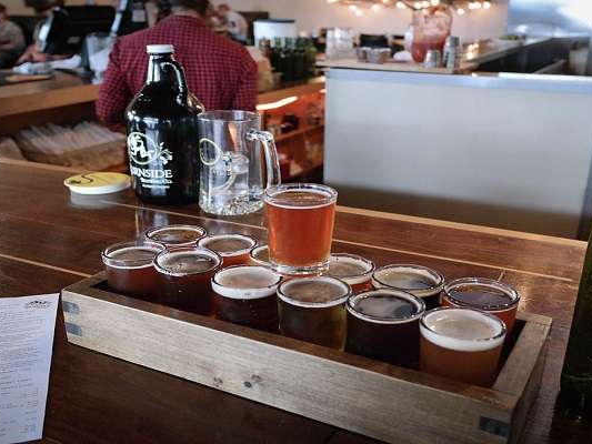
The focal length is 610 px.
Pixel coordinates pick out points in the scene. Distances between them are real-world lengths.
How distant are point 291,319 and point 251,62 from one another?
2.22 m

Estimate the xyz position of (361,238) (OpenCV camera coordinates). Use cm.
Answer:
(13, 3, 124)

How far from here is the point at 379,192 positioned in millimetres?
2966

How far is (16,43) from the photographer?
7.94 metres

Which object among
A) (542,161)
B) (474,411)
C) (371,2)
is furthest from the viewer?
(371,2)

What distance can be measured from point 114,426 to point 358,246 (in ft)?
2.03

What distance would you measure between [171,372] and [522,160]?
7.11 feet

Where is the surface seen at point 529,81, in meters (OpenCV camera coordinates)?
(0.93, -0.56, 2.44)

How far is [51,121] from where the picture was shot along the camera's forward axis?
347 cm

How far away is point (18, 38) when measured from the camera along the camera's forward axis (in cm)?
795

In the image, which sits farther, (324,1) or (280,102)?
(324,1)

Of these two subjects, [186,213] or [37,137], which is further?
[37,137]

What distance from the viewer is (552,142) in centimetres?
248

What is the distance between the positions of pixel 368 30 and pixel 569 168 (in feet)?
26.4

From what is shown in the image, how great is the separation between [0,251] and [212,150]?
0.46 meters

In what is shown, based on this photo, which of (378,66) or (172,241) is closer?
(172,241)

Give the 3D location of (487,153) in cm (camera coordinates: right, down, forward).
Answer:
(83, -30, 264)

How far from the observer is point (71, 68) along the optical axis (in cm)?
379

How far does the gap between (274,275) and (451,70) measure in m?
2.02

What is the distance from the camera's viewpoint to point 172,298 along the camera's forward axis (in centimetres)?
81

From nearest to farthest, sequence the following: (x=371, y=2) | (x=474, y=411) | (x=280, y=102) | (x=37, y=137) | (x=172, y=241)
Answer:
(x=474, y=411), (x=172, y=241), (x=37, y=137), (x=280, y=102), (x=371, y=2)

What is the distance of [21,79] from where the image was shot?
3.23m

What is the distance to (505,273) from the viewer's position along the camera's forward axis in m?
1.08
